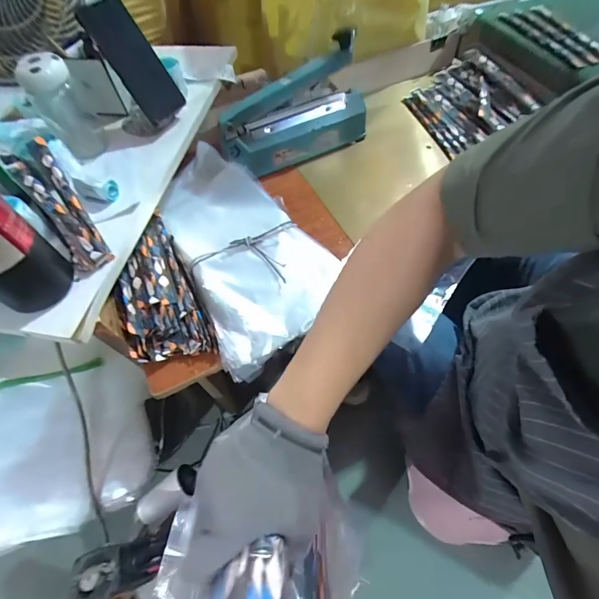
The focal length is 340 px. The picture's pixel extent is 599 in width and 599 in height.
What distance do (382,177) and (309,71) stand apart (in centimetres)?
30.1

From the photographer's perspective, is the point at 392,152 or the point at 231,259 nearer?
the point at 231,259

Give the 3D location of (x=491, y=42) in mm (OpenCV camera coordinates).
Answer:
(448, -599, 797)

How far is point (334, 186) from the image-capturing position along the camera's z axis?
810 mm

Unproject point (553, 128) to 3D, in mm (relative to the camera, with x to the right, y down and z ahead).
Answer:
(151, -101, 203)

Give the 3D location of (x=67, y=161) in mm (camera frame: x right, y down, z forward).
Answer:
(-345, -205, 508)

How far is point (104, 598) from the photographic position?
49.1 centimetres

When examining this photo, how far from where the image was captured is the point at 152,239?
56.0cm

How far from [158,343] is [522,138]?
0.47 metres

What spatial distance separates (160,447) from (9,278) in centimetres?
62.1

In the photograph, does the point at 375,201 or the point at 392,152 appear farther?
the point at 375,201

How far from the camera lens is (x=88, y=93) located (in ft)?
1.93

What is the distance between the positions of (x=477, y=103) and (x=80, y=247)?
0.75 m

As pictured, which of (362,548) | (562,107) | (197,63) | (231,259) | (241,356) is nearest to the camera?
(562,107)

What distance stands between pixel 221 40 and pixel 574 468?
5.678 ft

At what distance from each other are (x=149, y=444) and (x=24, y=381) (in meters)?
0.25

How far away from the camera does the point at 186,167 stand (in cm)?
69.6

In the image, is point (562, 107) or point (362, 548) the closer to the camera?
point (562, 107)

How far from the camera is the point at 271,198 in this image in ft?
2.04

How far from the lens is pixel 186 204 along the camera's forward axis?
64.3 cm

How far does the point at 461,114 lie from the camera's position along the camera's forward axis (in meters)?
0.70

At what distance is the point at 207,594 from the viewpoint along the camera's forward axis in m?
0.22

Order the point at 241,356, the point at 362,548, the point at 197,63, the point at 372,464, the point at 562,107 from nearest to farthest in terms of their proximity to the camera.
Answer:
the point at 562,107
the point at 241,356
the point at 197,63
the point at 362,548
the point at 372,464
